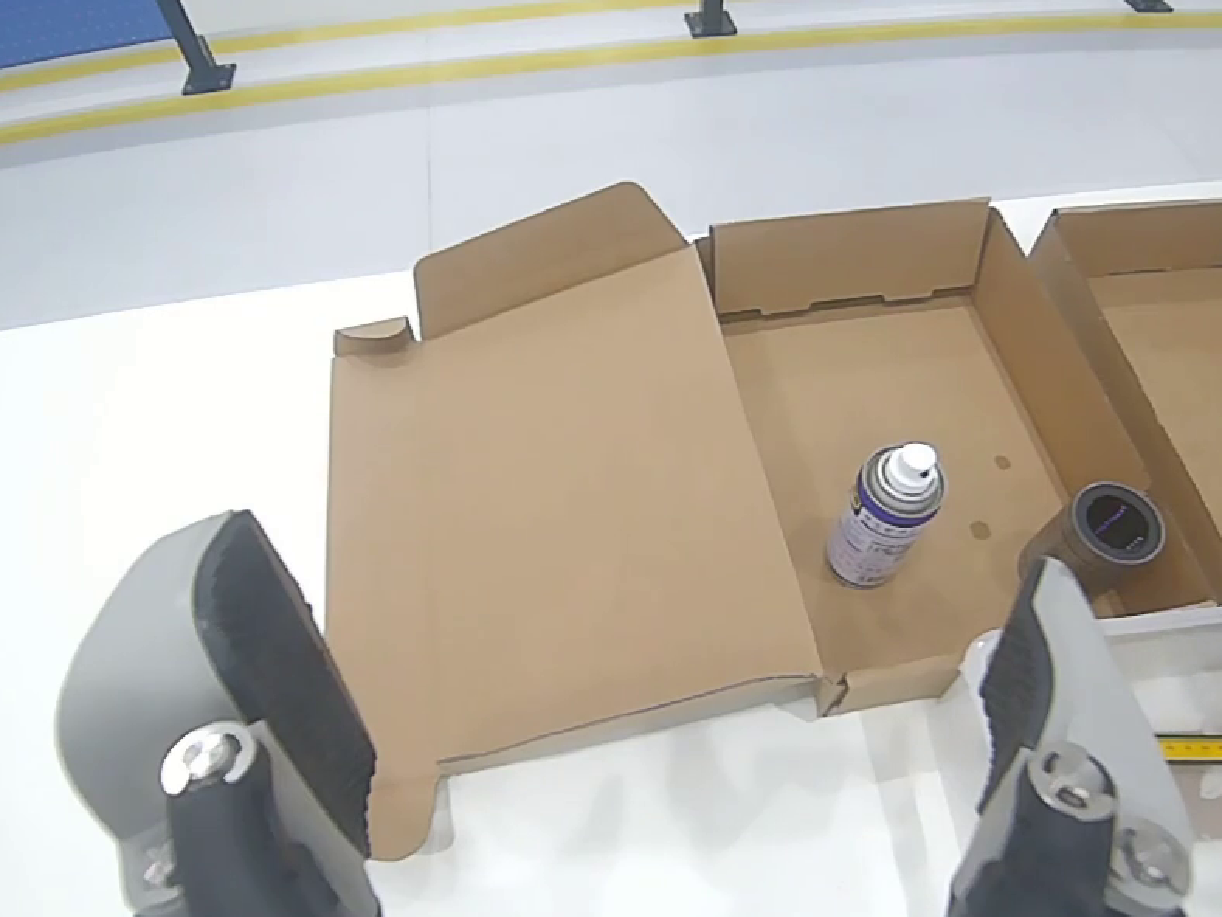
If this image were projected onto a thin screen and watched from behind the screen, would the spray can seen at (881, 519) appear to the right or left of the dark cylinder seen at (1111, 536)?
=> right
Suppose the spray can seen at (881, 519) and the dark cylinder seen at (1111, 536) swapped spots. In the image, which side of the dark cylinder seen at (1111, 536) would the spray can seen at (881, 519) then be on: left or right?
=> right
